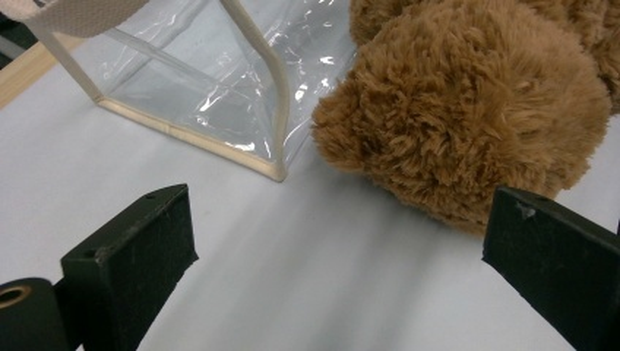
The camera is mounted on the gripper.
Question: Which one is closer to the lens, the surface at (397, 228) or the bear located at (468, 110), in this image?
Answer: The bear located at (468, 110) is closer.

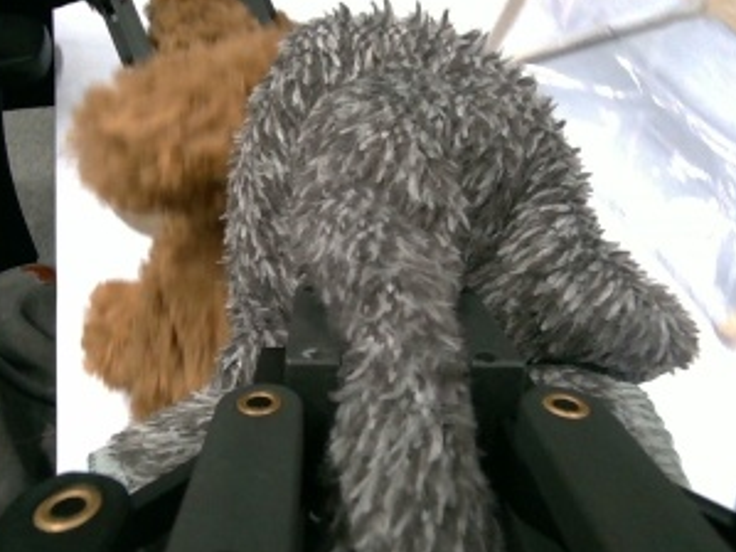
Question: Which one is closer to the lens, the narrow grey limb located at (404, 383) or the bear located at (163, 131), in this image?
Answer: The narrow grey limb is closer.

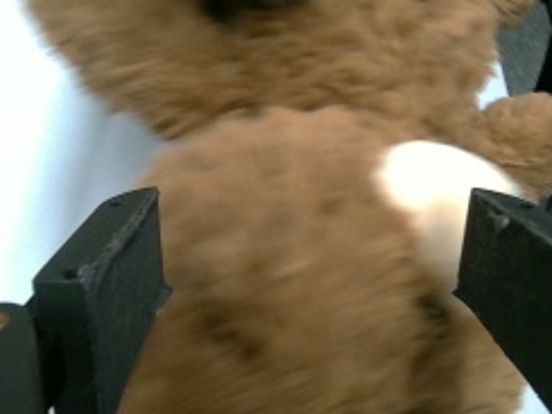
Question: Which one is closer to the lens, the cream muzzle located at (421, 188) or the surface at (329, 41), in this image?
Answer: The cream muzzle located at (421, 188) is closer.

